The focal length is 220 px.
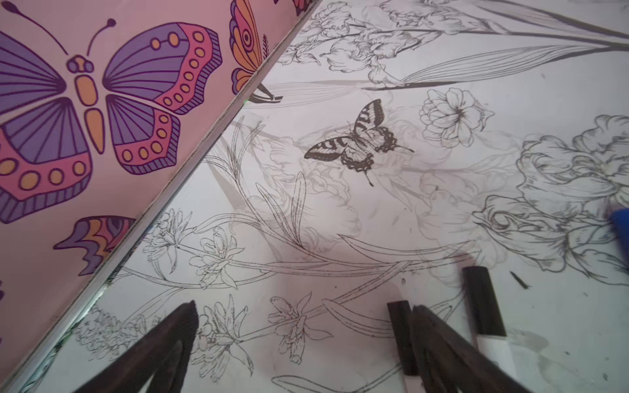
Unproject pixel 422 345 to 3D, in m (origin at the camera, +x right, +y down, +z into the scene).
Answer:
(0.047, 0.056, 0.086)

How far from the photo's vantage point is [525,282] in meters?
0.134

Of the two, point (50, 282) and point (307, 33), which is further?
point (307, 33)

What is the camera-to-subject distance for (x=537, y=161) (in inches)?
6.39

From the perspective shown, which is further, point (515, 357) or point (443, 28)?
point (443, 28)

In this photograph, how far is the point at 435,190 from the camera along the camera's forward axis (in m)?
0.168

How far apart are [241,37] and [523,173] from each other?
344mm

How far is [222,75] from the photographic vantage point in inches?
12.01

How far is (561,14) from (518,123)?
143 millimetres

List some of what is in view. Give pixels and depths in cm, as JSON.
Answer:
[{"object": "pen caps", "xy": [483, 303], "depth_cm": 12.4}, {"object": "flower-printed table", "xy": [442, 170], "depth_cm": 17.4}]

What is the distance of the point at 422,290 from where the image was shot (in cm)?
14.2

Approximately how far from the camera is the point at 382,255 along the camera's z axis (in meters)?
0.156

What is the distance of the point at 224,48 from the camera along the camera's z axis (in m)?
0.292

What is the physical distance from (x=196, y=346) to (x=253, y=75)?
33.8 cm

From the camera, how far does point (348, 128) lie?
209 mm

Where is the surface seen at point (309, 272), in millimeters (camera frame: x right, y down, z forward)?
(5, 55, 160)

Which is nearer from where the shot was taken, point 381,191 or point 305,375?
point 305,375

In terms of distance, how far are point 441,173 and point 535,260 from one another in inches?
2.90
